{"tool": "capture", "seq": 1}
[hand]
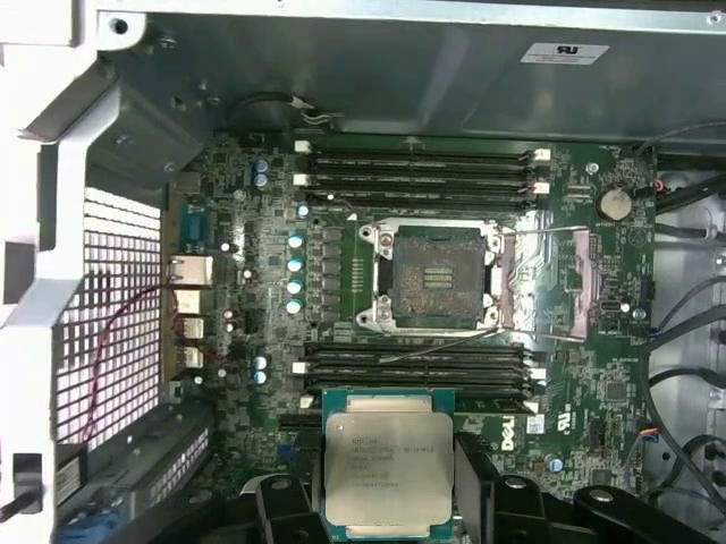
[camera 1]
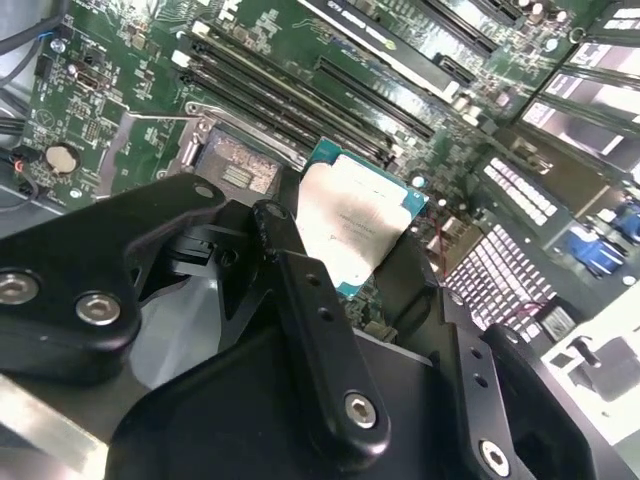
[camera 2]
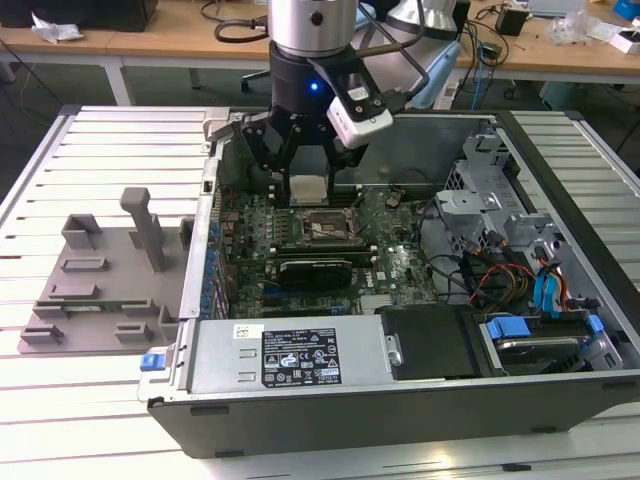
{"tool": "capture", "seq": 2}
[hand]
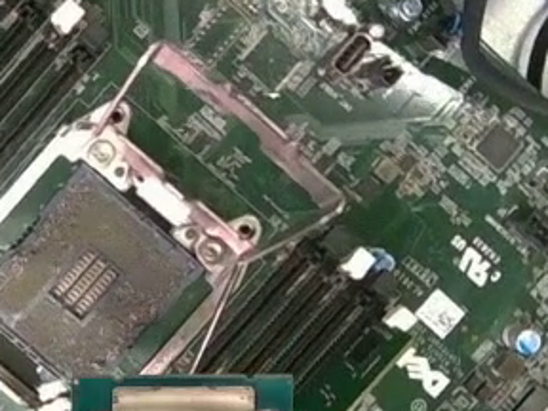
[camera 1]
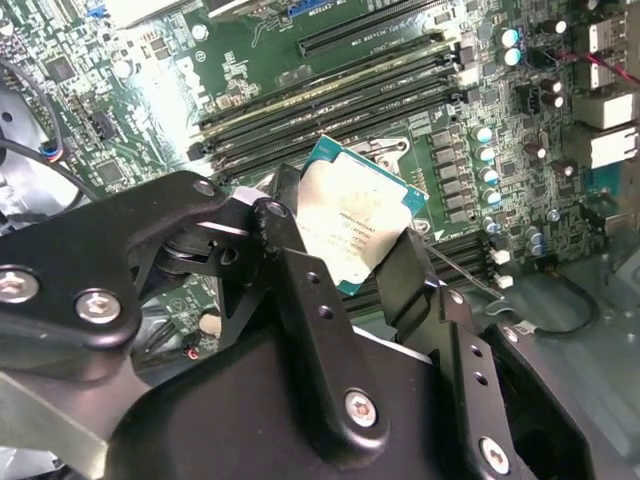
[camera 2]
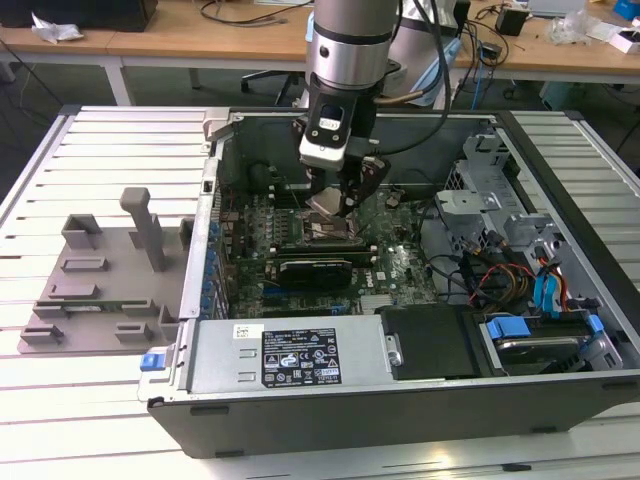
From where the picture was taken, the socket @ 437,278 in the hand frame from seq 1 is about 0.29 m away.
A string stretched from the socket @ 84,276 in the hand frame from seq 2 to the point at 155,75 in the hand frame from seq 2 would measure 0.07 m.
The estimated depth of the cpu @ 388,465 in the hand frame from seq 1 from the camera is 0.15 m.
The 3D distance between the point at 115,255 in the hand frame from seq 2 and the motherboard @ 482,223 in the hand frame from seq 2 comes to 0.12 m.
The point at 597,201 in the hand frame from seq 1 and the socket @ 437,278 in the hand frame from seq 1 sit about 0.12 m from each other.
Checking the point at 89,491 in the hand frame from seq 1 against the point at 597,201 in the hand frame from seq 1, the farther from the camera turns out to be the point at 597,201 in the hand frame from seq 1.
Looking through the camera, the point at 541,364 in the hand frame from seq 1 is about 0.28 m away.
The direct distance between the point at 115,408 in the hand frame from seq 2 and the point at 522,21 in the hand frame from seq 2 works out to 0.20 m.
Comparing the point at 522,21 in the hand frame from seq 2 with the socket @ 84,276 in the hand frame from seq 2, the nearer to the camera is the socket @ 84,276 in the hand frame from seq 2.
